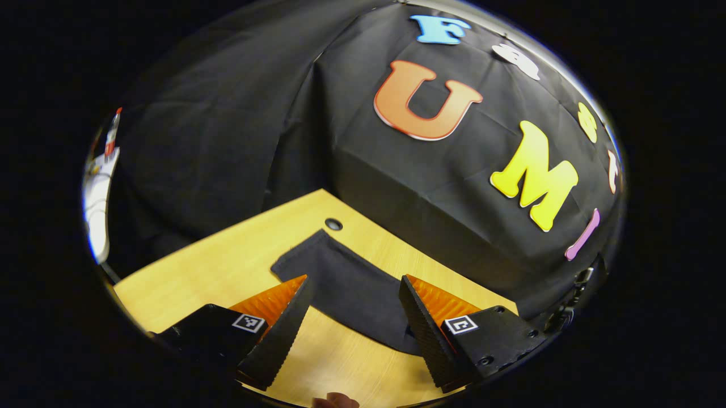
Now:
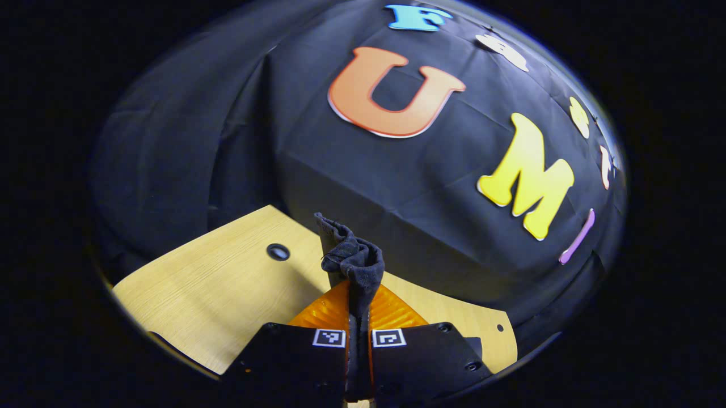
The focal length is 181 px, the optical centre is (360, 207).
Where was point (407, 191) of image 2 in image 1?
[435, 181]
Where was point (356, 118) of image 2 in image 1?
[397, 123]
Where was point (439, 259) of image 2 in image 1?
[459, 239]
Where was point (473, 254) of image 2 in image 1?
[487, 237]
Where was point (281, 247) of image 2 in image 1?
[335, 221]
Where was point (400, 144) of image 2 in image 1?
[430, 145]
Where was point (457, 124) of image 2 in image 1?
[475, 129]
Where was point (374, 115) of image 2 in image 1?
[410, 121]
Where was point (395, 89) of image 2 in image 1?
[426, 100]
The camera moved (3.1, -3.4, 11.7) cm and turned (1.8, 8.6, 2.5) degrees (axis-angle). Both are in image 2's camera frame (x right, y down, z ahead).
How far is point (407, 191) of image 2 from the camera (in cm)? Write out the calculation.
Same point in image 1: (435, 181)
Lens distortion: small
Without the rotation = (435, 181) rotated by (-1.8, -8.6, -2.5) degrees = (404, 185)
Shift in y = 185 - 191 = -6 px, too small to triangulate
Depth ~ 37.7 cm
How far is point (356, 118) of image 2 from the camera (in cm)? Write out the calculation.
Same point in image 1: (397, 123)
Lens distortion: too large to triangulate
Depth ~ 34.8 cm
